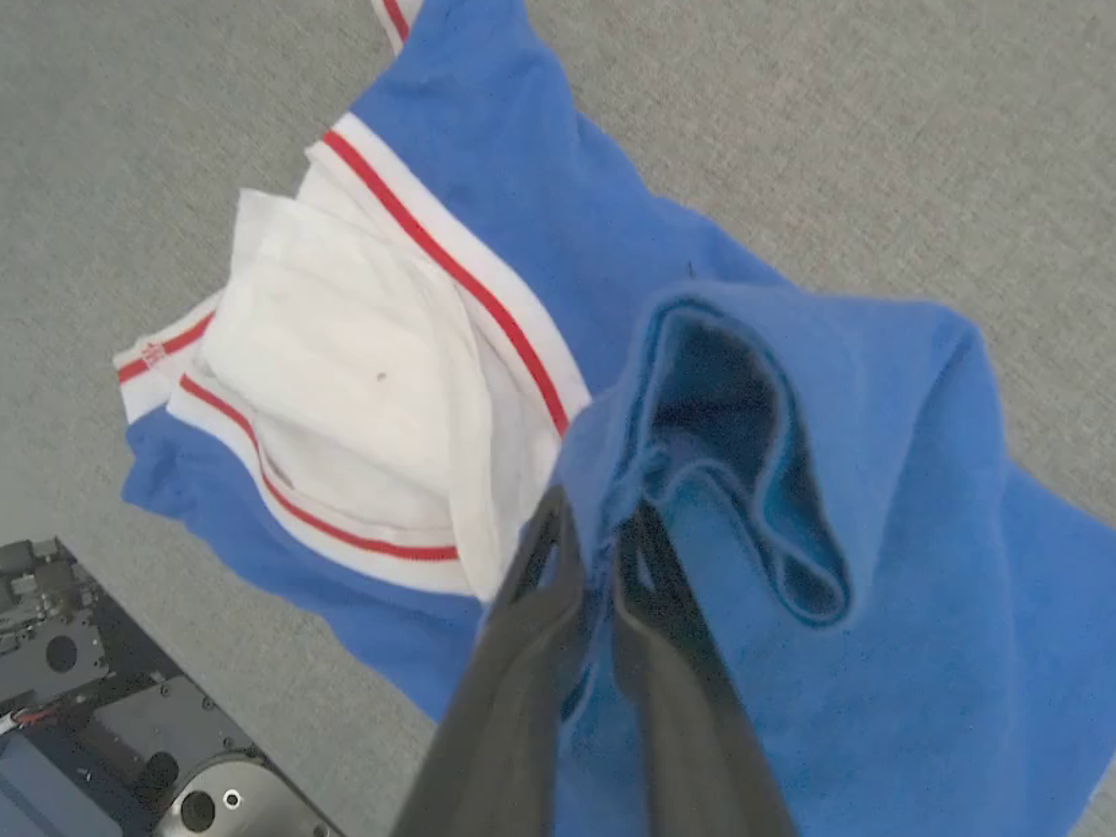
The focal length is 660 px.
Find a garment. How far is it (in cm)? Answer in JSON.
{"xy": [478, 309], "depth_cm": 18.4}
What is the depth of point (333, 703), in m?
0.215
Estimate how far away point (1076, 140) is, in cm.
18.8
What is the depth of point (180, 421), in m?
0.209
